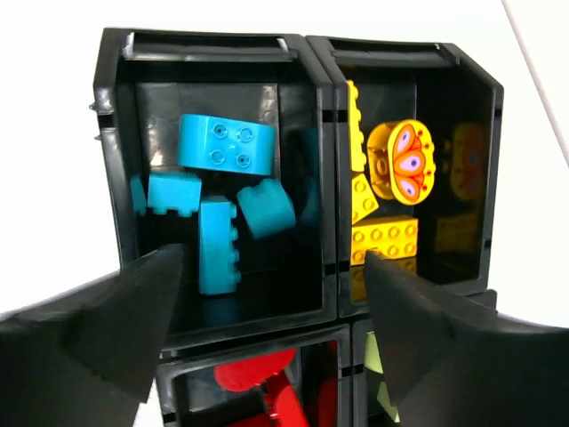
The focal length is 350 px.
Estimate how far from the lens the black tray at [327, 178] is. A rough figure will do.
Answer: About 199 millimeters
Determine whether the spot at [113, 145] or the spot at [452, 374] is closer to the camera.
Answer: The spot at [452, 374]
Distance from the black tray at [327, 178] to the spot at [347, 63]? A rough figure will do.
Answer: About 85 millimeters
